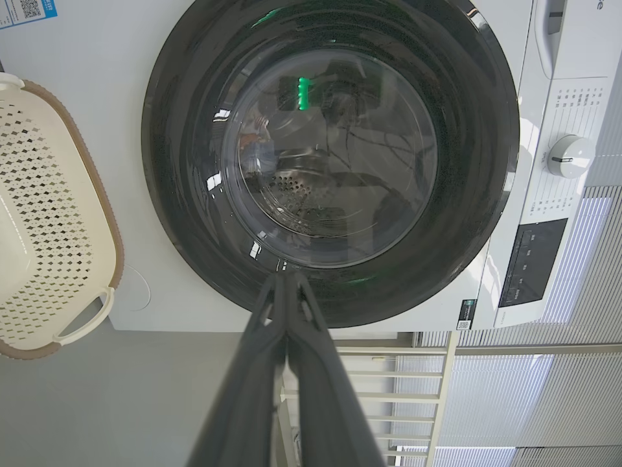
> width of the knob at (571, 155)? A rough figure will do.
5 cm
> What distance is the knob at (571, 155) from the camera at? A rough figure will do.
37 cm
